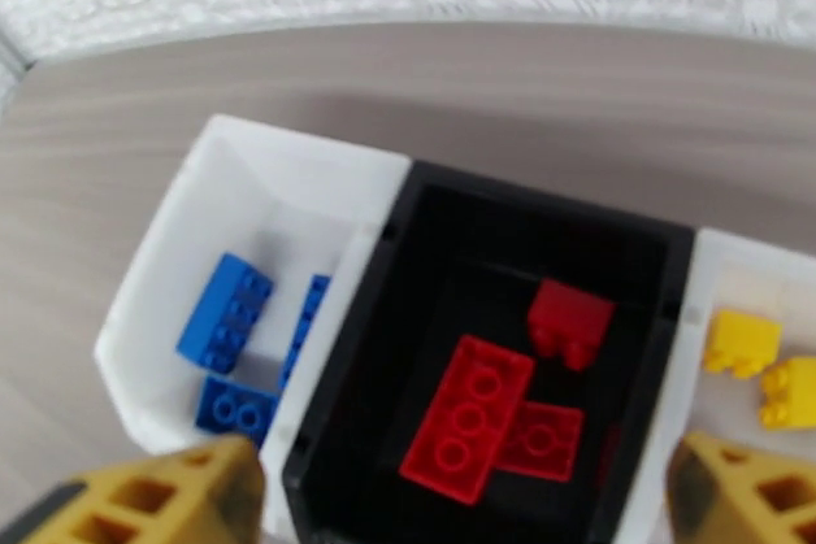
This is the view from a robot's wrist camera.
If the yellow brick at (808, 390) were dragged vertically to the bottom of the photo, would the bottom-right quarter contain it?
(1) no (2) yes
2
From the camera's view, does putting your hand on the left side of the yellow brick at (808, 390) and pushing move the yellow brick at (808, 390) toward the red plastic brick at (467, 423)?
(1) yes (2) no
2
